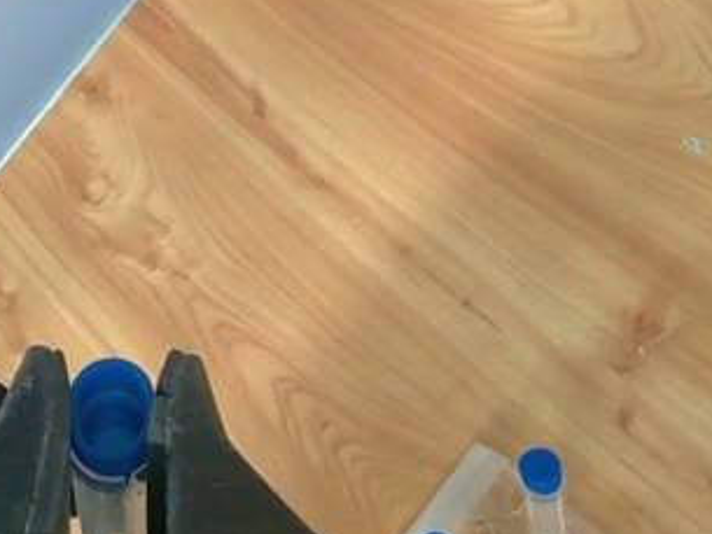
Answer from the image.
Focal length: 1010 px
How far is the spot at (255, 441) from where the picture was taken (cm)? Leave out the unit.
45.7

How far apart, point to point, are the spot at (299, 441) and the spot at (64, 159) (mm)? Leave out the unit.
215

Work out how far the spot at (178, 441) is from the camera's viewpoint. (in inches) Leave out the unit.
4.0

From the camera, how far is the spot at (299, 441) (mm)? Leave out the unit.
449

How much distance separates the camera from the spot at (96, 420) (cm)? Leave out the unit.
10.7

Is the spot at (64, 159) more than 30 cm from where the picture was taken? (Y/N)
Y

